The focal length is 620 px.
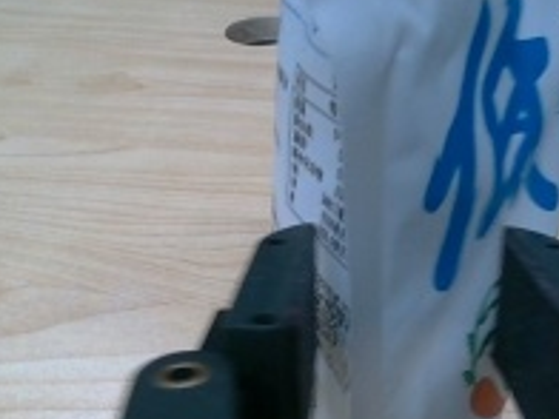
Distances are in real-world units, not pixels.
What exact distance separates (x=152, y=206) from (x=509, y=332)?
202 mm

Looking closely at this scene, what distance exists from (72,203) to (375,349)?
216 mm

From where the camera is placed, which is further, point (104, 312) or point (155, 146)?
point (155, 146)

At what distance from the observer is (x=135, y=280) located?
23.5 cm

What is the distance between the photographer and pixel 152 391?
0.066 meters

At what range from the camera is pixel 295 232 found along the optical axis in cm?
9.7

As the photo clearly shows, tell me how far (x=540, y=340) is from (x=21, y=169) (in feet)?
0.899

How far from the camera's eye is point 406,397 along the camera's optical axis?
9.1cm

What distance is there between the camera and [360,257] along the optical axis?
85mm

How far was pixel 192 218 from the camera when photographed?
0.862ft

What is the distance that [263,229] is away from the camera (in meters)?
0.253

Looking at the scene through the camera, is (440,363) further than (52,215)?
No

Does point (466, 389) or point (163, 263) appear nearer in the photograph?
point (466, 389)

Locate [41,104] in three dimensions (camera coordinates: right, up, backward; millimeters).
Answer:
(-126, 56, -355)

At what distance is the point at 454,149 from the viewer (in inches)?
3.84

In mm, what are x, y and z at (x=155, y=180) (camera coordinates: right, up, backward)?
(-54, 12, -287)

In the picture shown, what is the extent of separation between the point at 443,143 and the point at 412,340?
2.9 cm

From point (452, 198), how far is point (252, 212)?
179 mm

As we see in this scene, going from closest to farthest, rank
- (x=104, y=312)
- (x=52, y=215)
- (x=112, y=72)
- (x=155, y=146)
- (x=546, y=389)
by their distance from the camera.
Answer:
(x=546, y=389), (x=104, y=312), (x=52, y=215), (x=155, y=146), (x=112, y=72)

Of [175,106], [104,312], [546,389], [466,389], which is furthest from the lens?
[175,106]

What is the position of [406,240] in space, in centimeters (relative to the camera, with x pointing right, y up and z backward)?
(1.8, -0.4, -8.5)

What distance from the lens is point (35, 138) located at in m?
0.325

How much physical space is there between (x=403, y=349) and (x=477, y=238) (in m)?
0.020
